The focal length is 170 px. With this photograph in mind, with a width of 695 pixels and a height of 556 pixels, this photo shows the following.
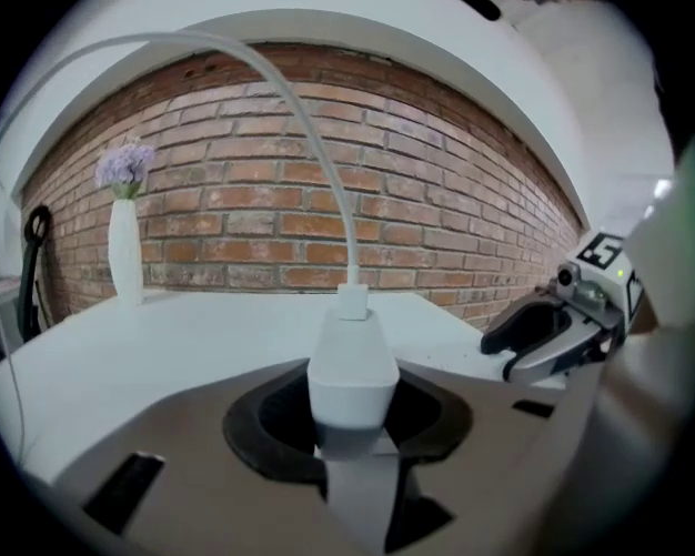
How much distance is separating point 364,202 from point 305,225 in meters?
0.149

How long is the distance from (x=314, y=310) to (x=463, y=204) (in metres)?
0.529

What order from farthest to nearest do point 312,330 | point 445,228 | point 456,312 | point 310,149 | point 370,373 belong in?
point 456,312, point 445,228, point 310,149, point 312,330, point 370,373

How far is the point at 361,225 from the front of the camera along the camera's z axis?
1.276 feet

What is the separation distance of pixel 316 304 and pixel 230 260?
0.754ft

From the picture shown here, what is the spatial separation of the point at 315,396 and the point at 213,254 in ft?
1.373

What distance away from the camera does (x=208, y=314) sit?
0.250m

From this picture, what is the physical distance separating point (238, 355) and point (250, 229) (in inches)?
10.84

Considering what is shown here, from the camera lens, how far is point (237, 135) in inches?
10.90

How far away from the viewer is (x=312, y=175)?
13.33 inches

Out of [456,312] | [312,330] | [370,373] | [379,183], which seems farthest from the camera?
[456,312]

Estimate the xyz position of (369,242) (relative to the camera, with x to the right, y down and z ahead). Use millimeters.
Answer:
(53, -87, 404)

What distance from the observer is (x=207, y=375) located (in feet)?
0.438

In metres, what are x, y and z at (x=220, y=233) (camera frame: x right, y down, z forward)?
(-0.291, -0.101, 0.325)

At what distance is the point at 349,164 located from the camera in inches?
13.72

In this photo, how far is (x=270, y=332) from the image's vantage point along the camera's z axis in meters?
0.231

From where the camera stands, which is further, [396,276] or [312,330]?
[396,276]

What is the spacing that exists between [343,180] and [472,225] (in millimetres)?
436

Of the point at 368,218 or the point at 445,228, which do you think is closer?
the point at 368,218

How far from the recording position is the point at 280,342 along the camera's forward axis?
21.1 centimetres

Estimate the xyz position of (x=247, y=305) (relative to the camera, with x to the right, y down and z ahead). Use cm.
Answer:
(-20.1, 5.6, 30.6)

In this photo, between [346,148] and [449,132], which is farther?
[449,132]

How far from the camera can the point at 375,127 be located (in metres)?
0.336
